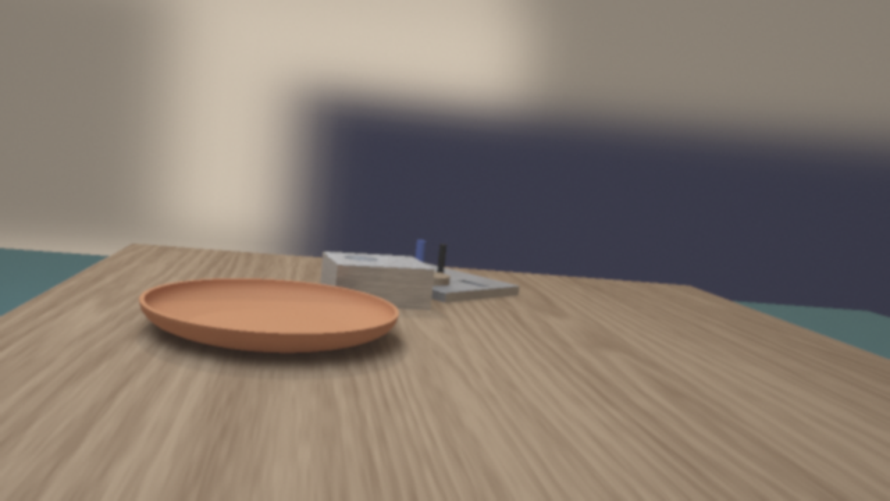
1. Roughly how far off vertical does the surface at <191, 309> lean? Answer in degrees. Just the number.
71
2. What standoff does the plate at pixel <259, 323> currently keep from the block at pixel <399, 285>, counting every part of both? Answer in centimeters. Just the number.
2
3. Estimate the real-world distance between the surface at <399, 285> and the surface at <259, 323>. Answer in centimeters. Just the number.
16
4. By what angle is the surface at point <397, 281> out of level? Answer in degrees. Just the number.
90
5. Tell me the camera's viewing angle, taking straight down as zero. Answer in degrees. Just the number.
83
